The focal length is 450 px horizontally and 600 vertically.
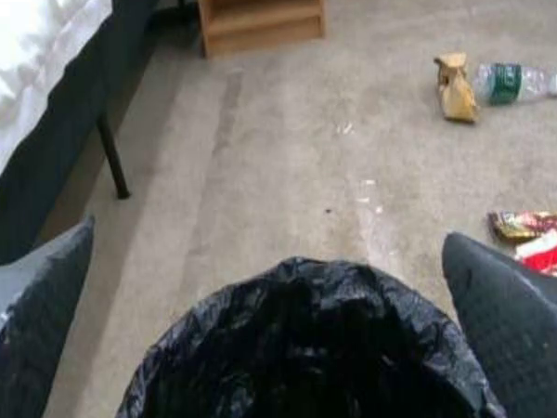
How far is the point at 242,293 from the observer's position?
1.269 ft

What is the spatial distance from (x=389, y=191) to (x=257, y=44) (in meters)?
0.781

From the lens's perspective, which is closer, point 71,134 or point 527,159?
point 71,134

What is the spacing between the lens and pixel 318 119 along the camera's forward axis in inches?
46.23

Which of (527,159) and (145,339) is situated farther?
(527,159)

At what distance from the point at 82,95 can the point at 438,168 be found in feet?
2.320

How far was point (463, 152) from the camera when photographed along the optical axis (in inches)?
39.06

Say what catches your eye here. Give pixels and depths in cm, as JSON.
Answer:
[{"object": "trash bin", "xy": [307, 397], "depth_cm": 42.3}]

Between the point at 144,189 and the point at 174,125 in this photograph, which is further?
the point at 174,125

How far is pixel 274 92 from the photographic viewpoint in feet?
4.290

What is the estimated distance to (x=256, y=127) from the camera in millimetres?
1189

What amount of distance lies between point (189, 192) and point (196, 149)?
0.525 ft

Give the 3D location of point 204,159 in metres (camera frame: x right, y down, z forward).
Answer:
(-0.185, -0.091, 1.116)

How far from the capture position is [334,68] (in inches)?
53.69

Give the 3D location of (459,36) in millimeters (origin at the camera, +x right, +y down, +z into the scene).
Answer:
(512, -368, 1384)

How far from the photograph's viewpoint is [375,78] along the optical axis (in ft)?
4.198

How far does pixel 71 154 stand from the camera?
30.18 inches

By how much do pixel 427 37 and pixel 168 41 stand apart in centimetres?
92.4
